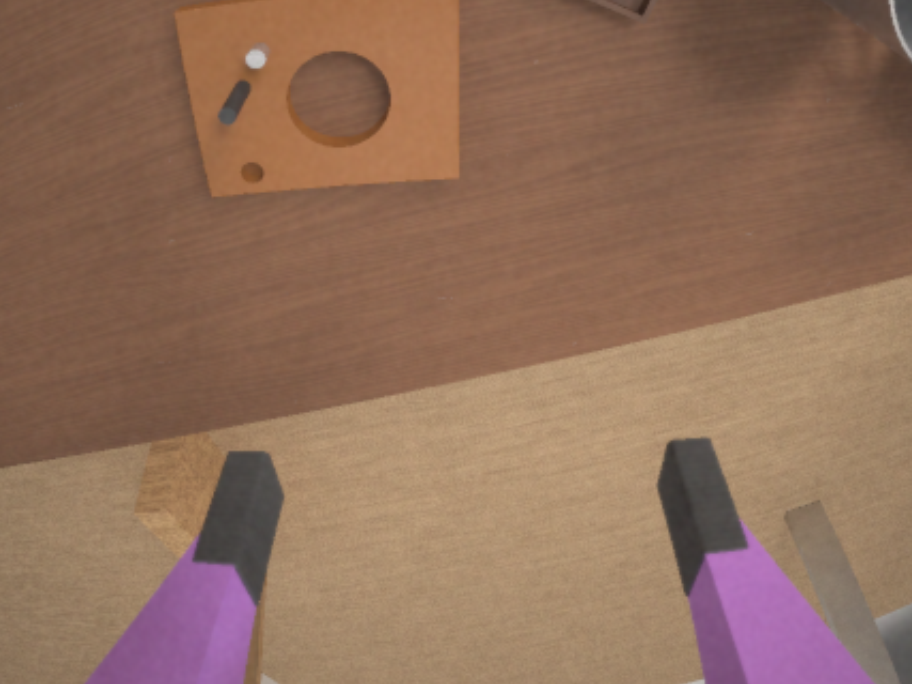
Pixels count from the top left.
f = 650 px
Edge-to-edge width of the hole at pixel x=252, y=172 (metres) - 0.012 m
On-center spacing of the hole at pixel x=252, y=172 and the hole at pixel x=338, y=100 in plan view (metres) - 0.057 m
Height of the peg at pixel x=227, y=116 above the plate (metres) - 0.033 m
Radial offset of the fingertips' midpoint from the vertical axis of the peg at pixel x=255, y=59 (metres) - 0.074 m
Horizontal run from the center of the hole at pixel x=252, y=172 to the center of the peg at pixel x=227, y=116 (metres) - 0.044 m
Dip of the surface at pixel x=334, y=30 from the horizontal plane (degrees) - 0 degrees
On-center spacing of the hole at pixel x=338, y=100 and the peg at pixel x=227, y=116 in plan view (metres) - 0.044 m
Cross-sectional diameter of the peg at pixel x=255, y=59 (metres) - 0.009 m
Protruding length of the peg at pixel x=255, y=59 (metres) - 0.011 m
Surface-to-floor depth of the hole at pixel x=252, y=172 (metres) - 0.008 m
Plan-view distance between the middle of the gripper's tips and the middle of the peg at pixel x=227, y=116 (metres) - 0.081 m
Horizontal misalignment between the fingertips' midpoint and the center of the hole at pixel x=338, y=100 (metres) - 0.037 m
